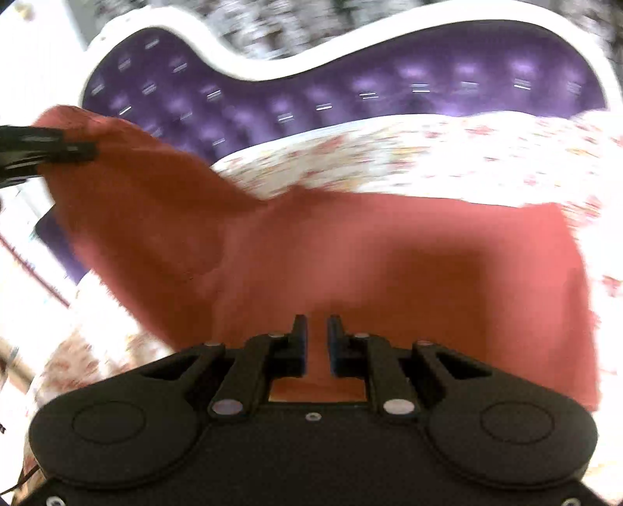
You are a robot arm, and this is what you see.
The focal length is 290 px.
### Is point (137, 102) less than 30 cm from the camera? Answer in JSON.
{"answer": false}

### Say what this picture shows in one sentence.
A reddish-orange cloth lies partly lifted on a bed with floral bedding and a purple tufted headboard, seen from above a black two-fingered gripper.

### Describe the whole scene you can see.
A reddish-orange cloth is spread over a bed with white, floral-patterned bedding, and its left corner is held up by a dark gripper at the left edge. Behind the bedding is a purple tufted headboard with a curved white frame. The two black fingers of your own gripper are at the bottom of the view.

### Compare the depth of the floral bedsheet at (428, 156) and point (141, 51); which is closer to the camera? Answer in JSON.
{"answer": "floral bedsheet at (428, 156)"}

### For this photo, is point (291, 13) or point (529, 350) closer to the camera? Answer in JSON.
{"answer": "point (529, 350)"}

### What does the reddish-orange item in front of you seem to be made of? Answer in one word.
Fabric

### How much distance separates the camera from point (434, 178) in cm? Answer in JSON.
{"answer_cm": 31.2}

